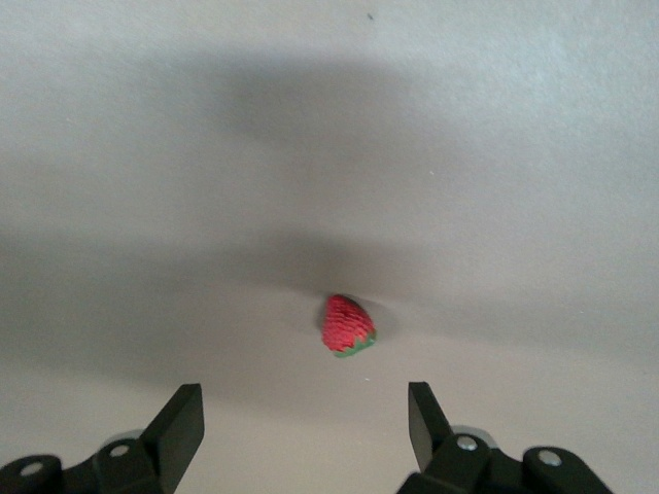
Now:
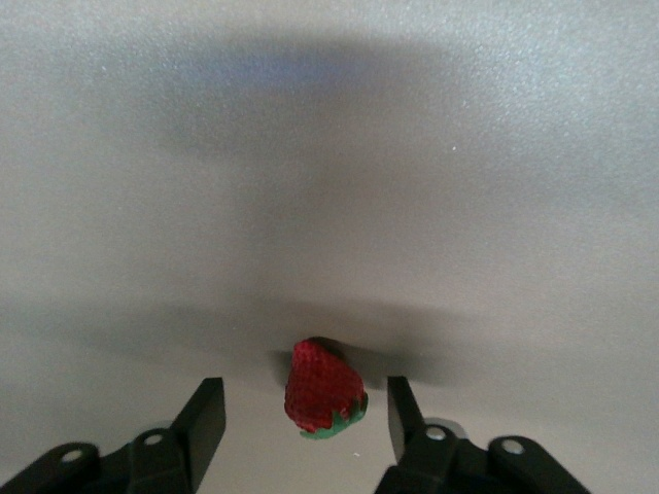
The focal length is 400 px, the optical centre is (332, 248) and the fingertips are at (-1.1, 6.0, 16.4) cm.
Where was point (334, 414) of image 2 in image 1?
[355, 335]
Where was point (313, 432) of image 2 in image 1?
[340, 350]
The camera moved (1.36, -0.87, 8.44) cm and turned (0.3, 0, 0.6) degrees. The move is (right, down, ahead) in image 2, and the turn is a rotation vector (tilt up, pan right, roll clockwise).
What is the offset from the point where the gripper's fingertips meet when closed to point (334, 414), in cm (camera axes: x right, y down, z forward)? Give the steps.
In image 1: (355, 335)
Lens distortion: small
With the camera's turn undone = (355, 335) rotated by (-0.3, 0, -0.6) degrees = (356, 337)
Disparity in y = 337 - 414 = -77 px
Pixels from centre = 337 - 248 = 89 px
Depth = (focal length * move down - pixels from centre * move ahead) / disparity = (400 * (-0.87) - 89 * 8.44) / (-77) = (-348 - 751.16) / (-77) = -1099.16 / (-77) = 14.3 cm
Right of the camera = (x - centre x) * depth / focal length = (334 - 332) * 14.3 / 400 = 0.1 cm
Down from the camera = (y - centre y) * depth / focal length = (414 - 248) * 14.3 / 400 = 5.9 cm
Offset = (right, down, depth) - fingertips = (0.1, 5.9, 14.3) - (-1.1, 6.0, 16.4) = (1.2, -0.1, -2.1) cm
Between the fingers? yes
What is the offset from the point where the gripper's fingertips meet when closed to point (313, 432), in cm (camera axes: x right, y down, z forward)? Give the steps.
In image 1: (340, 350)
Lens distortion: small
With the camera's turn undone = (340, 350) rotated by (-0.3, 0, -0.6) degrees = (341, 352)
Disparity in y = 352 - 432 = -80 px
Pixels from centre = 352 - 248 = 104 px
Depth = (focal length * move down - pixels from centre * move ahead) / disparity = (400 * (-0.87) - 104 * 8.44) / (-80) = (-348 - 877.76) / (-80) = -1225.76 / (-80) = 15.3 cm
Right of the camera = (x - centre x) * depth / focal length = (313 - 332) * 15.3 / 400 = -0.7 cm
Down from the camera = (y - centre y) * depth / focal length = (432 - 248) * 15.3 / 400 = 7.0 cm
Offset = (right, down, depth) - fingertips = (-0.7, 7.0, 15.3) - (-1.1, 6.0, 16.4) = (0.4, 1.0, -1.1) cm
Between the fingers? maybe
